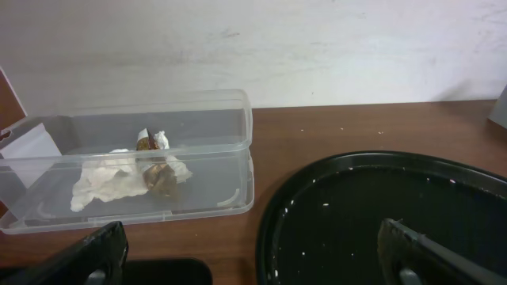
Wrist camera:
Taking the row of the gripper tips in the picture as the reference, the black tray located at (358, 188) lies above it.
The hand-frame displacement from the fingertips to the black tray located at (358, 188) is 146 mm to the right, 144 mm down and 225 mm forward.
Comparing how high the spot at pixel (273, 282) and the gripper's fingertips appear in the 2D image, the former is lower.
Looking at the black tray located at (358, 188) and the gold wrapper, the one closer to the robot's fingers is the gold wrapper.
